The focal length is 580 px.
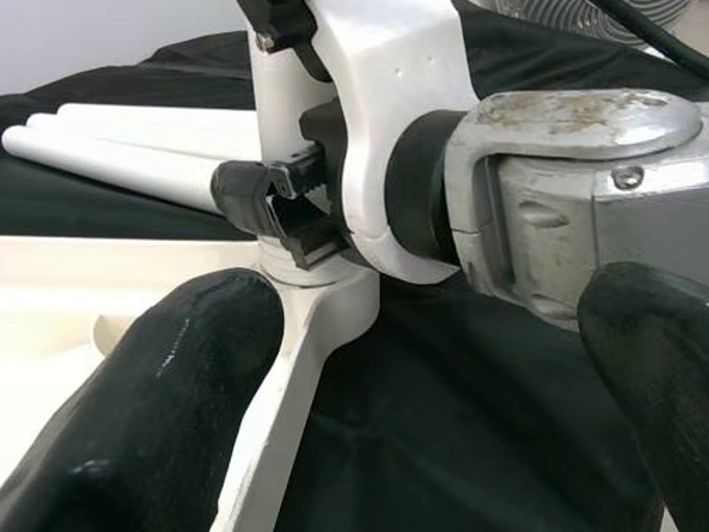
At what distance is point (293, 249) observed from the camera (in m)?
0.227

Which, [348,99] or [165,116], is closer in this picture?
[348,99]

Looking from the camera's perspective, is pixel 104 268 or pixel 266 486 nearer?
pixel 266 486

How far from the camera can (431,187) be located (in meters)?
0.163

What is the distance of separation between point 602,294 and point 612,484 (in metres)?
0.125

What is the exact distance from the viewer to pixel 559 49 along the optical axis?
51.3cm

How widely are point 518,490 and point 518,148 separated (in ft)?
0.419

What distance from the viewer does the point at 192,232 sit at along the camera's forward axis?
0.350 m

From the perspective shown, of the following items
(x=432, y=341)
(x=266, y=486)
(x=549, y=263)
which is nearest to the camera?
(x=549, y=263)

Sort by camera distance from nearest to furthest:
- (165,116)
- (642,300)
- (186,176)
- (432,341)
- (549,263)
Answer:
1. (642,300)
2. (549,263)
3. (432,341)
4. (186,176)
5. (165,116)

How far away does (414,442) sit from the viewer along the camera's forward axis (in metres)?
0.221

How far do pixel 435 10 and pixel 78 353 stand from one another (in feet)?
0.707

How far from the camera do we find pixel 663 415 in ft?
0.247

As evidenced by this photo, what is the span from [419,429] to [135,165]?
0.274 meters

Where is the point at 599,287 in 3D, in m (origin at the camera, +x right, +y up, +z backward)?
(0.041, -0.004, -0.093)

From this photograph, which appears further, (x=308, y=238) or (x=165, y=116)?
(x=165, y=116)

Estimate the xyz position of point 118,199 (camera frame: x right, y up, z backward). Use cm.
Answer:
(-15.7, 4.5, -38.6)

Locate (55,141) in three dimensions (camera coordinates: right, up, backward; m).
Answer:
(-0.227, 0.095, -0.442)

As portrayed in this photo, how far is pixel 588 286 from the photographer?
0.098 meters

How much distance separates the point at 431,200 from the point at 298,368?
0.089 meters

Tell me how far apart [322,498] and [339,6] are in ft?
0.547

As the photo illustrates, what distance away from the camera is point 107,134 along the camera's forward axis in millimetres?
442

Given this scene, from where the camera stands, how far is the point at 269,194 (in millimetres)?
214
